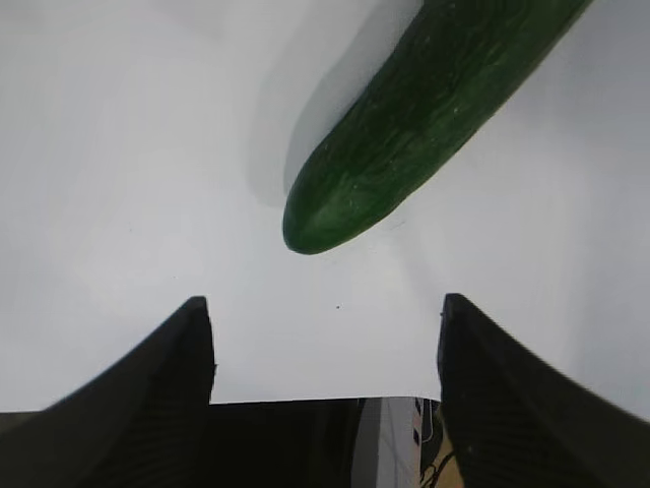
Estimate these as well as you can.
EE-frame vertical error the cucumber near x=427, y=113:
up 4.1 cm
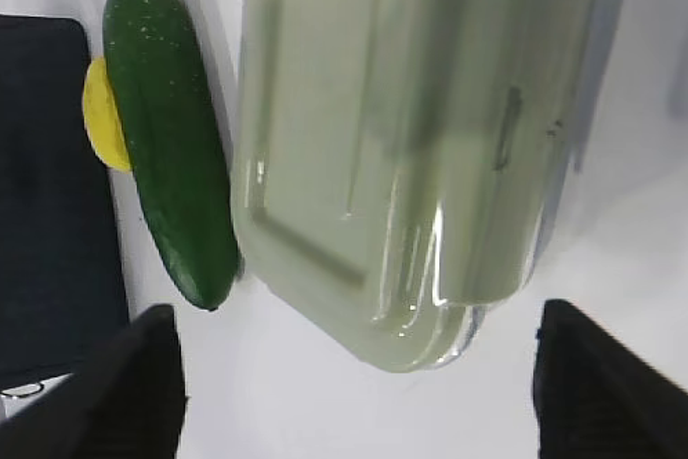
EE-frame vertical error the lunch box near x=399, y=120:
up 2.6 cm
